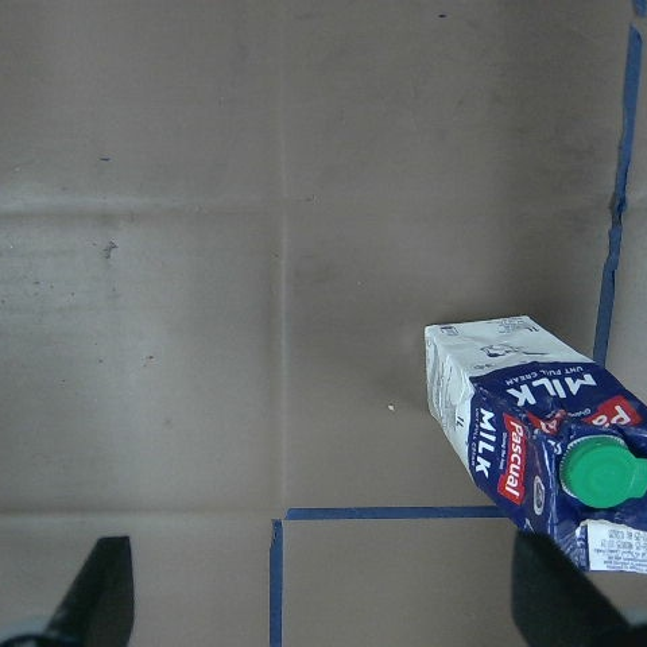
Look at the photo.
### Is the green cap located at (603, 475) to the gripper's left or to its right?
right

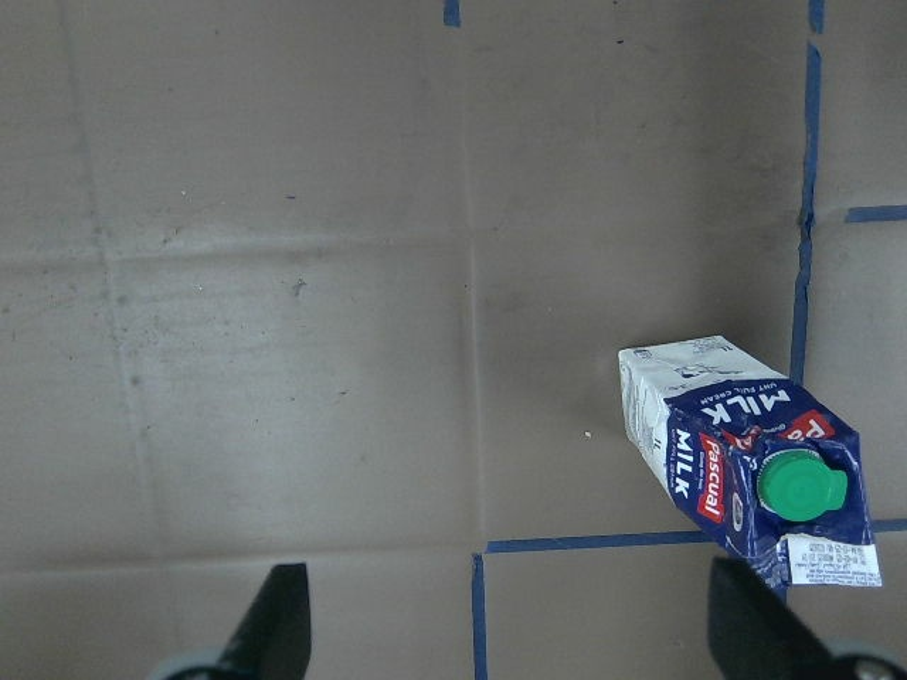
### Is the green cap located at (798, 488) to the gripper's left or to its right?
right

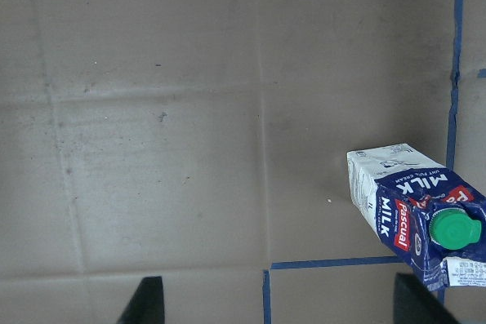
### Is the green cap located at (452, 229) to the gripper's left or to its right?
right

